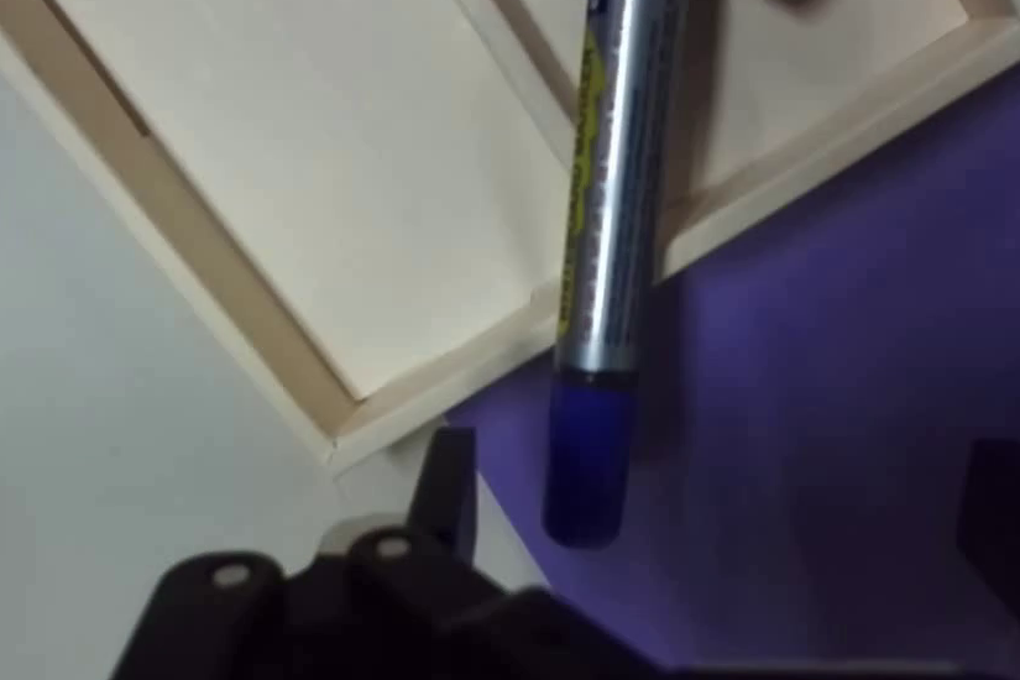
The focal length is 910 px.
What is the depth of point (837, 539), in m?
0.239
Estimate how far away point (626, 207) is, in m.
0.181
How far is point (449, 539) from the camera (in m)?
0.126
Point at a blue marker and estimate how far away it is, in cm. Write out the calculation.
Pixel: (618, 183)
Endpoints: (567, 222), (655, 232)
Apparent size = sqrt((655 - 567)^2 + (232 - 222)^2) = 89 px
Physical size: about 1.8 cm
Depth = focal length * physical size / apparent size = 910 * 1.8 / 89 = 18.4 cm
